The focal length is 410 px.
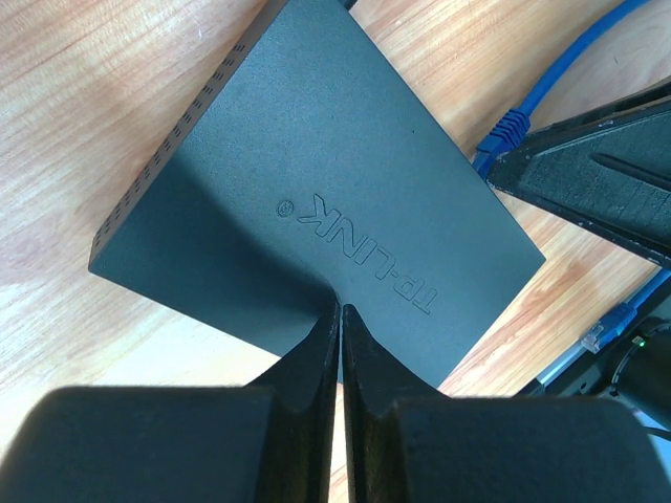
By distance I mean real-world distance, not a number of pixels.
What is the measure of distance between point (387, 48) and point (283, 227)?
0.244ft

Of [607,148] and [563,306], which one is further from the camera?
[563,306]

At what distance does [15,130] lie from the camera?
11.0 centimetres

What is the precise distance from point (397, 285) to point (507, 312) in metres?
0.114

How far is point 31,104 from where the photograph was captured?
4.29 inches

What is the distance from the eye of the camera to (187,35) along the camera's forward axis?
0.384 ft

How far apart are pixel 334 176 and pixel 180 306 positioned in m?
0.062

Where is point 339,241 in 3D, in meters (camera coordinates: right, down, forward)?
(-0.001, -0.004, 0.139)

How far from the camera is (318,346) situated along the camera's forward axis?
9.9 centimetres

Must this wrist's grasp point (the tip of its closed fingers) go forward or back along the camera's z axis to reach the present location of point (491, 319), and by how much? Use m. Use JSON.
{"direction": "forward", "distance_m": 0.044}

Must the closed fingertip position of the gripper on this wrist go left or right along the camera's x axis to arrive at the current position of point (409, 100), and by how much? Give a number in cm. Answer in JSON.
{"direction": "right", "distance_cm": 2.2}

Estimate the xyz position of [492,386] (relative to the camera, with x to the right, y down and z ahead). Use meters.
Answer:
(0.099, 0.087, 0.268)

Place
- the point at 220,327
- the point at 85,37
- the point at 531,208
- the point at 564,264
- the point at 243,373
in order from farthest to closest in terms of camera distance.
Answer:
the point at 564,264 > the point at 531,208 > the point at 243,373 > the point at 220,327 > the point at 85,37

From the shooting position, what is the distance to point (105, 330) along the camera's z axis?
0.144m

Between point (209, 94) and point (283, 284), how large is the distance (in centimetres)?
6.2

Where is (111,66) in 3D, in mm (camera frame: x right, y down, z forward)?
(-64, -53, 113)

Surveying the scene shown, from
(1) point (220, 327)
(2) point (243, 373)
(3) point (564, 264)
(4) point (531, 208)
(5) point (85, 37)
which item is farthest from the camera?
(3) point (564, 264)

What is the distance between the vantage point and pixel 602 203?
0.148 meters

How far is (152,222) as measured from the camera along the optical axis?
111 mm

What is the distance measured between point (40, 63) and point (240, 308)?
0.087 metres

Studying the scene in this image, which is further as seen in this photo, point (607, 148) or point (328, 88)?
point (607, 148)

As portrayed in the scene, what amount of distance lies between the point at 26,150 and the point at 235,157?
0.192 feet

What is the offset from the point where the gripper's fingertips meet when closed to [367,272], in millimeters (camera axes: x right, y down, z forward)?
(10, -14, 1)

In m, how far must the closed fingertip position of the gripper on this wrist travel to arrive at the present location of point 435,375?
0.073

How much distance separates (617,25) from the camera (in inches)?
7.17

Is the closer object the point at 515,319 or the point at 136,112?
the point at 136,112

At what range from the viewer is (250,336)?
5.52 inches
